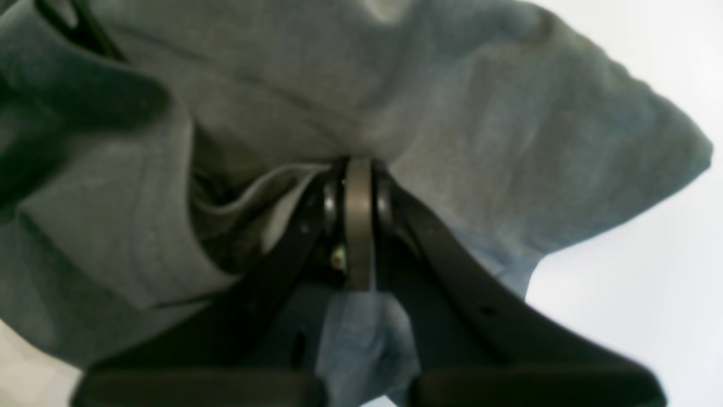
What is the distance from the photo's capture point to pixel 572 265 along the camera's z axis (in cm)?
14.6

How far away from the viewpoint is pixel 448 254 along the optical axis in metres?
0.071

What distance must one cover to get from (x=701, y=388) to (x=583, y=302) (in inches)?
5.04

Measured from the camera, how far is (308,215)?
0.089 meters

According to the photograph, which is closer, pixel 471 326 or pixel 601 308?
pixel 471 326

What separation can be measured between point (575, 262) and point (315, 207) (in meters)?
0.130

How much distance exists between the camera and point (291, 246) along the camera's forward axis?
77 mm

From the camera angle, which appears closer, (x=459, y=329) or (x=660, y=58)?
(x=459, y=329)

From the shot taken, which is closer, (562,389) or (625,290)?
(562,389)

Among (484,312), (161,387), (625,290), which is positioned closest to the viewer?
(161,387)

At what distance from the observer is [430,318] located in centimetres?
7.3

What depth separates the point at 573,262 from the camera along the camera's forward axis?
145 mm

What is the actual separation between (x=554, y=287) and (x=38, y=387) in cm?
23.8

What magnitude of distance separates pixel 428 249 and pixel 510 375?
3.7cm

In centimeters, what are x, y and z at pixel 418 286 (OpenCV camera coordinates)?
(1.4, 2.1, 7.8)

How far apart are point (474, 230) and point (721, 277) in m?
0.160

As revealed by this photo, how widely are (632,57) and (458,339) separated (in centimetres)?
13.4

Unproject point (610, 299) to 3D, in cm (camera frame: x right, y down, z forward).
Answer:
(13.0, 5.0, 16.0)

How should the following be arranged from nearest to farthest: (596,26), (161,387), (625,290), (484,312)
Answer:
(161,387) < (484,312) < (596,26) < (625,290)

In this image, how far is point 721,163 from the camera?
13.7 cm

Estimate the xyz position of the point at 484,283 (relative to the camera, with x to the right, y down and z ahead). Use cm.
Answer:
(2.5, 1.6, 6.3)

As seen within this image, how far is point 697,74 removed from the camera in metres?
0.122

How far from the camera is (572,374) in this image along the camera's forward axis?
3.8 cm
